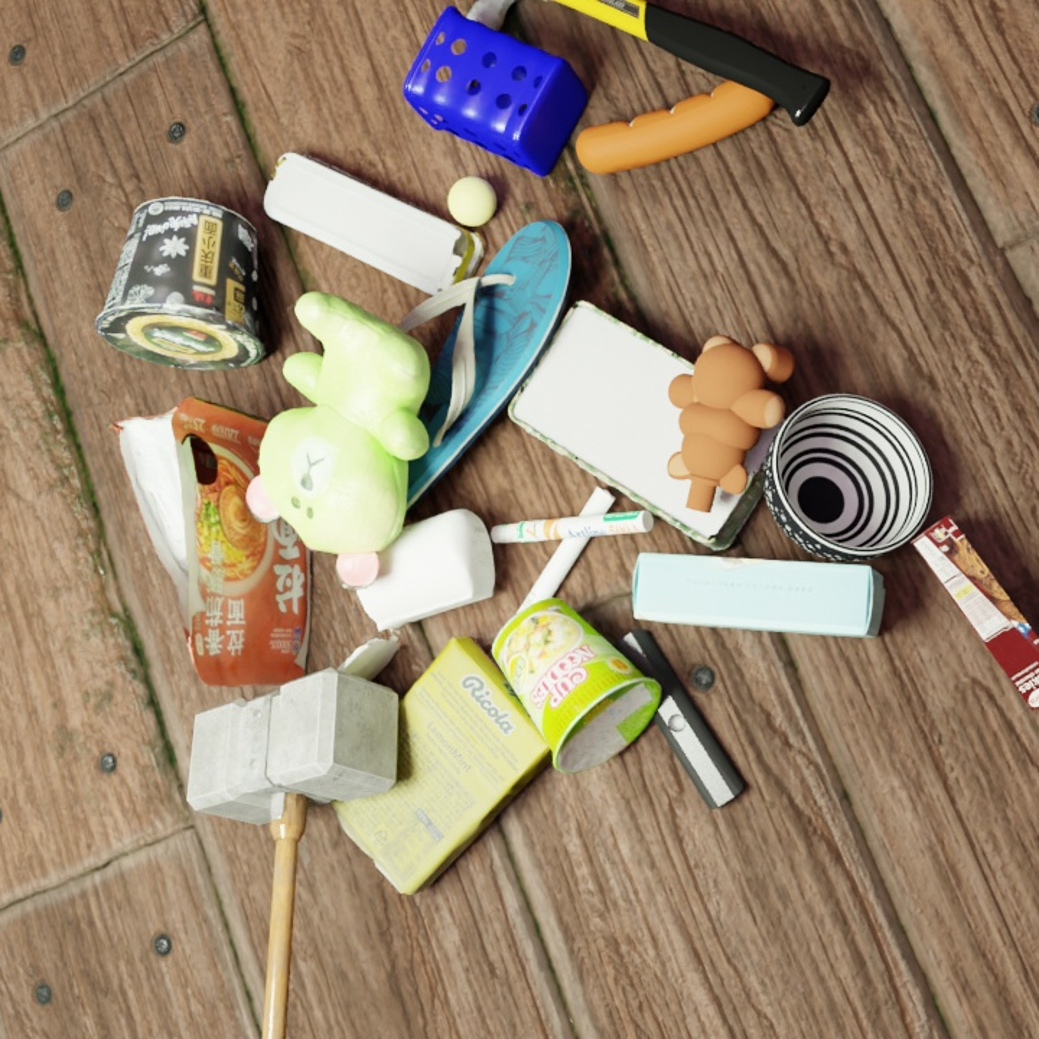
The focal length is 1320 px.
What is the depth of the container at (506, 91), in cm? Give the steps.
Edge pixels: (417, 54), (575, 129)
Physical size ≈ 14.2 cm
Size in pixels = sqrt((575 - 417)^2 + (129 - 54)^2) = 175 px
Distance = focal length * physical size / size in pixels = 1320 * 14.2 / 175 = 107.1 cm
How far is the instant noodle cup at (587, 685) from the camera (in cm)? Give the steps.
Edge pixels: (533, 602), (619, 753)
Physical size ≈ 13.1 cm
Size in pixels = sqrt((619 - 533)^2 + (753 - 602)^2) = 174 px
Distance = focal length * physical size / size in pixels = 1320 * 13.1 / 174 = 99.4 cm
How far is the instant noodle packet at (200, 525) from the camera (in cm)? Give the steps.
Edge pixels: (183, 398), (279, 684)
Physical size ≈ 24.4 cm
Size in pixels = sqrt((279 - 183)^2 + (684 - 398)^2) = 302 px
Distance = focal length * physical size / size in pixels = 1320 * 24.4 / 302 = 106.6 cm
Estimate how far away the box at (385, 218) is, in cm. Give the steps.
Edge pixels: (270, 179), (474, 273)
Physical size ≈ 19.3 cm
Size in pixels = sqrt((474 - 270)^2 + (273 - 179)^2) = 225 px
Distance = focal length * physical size / size in pixels = 1320 * 19.3 / 225 = 113.2 cm
